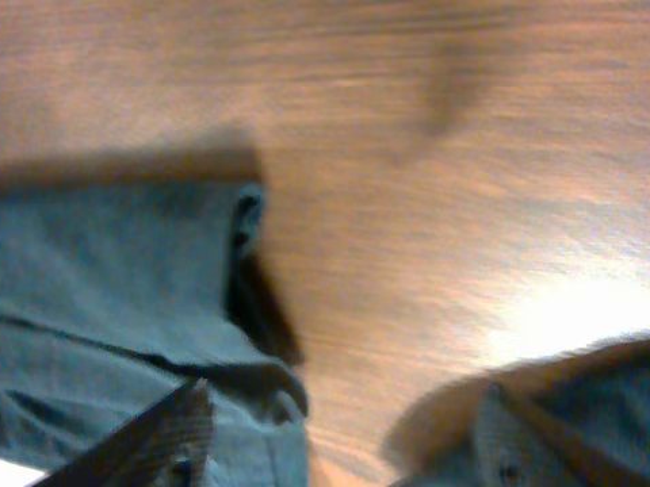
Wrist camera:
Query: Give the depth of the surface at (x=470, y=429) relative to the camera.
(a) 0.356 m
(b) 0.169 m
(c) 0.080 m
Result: (b) 0.169 m
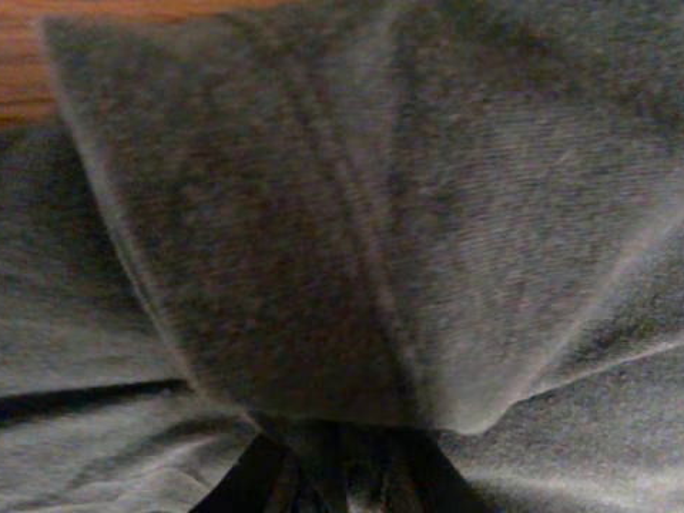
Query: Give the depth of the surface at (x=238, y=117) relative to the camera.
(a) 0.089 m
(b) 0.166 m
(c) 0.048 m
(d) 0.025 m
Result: (a) 0.089 m
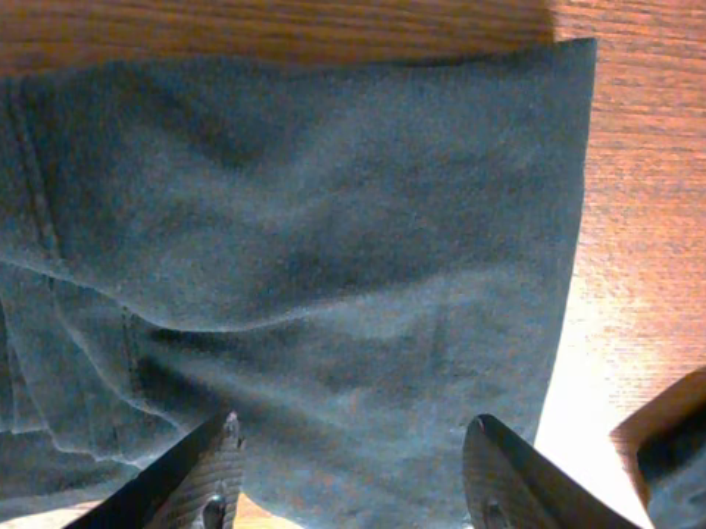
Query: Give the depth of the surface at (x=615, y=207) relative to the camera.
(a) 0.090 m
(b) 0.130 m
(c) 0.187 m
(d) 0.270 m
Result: (c) 0.187 m
